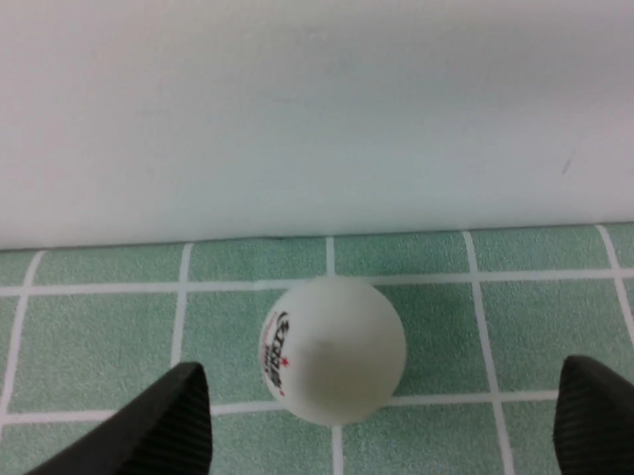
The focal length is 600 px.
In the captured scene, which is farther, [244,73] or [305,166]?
[305,166]

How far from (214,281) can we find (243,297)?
0.43 inches

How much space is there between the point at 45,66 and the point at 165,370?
3.44 inches

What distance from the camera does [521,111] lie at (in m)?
0.164

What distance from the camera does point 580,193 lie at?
0.649 feet

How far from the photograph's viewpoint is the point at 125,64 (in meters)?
0.146

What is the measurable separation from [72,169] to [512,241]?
14.0 cm

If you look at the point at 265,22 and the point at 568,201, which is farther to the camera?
the point at 568,201

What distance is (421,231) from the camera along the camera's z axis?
0.209 meters

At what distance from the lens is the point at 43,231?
20.1cm

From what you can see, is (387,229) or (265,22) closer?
(265,22)

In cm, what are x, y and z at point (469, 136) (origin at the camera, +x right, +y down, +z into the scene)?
(4.4, -2.9, 17.2)

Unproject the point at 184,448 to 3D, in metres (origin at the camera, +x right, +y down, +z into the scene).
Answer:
(-0.023, 0.036, 0.104)

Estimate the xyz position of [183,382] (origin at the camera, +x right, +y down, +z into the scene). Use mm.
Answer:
(-23, 25, 105)

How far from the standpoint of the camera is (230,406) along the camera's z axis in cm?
17.3

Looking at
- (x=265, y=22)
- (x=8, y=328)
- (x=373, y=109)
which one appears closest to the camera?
(x=265, y=22)

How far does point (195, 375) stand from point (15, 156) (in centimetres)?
9.9

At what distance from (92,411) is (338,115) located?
0.107 m

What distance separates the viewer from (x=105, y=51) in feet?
0.469

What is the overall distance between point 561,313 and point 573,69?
0.078m

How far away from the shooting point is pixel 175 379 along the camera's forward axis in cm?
10.7

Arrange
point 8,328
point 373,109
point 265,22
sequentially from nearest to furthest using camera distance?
point 265,22 < point 373,109 < point 8,328

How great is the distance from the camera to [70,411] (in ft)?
0.567
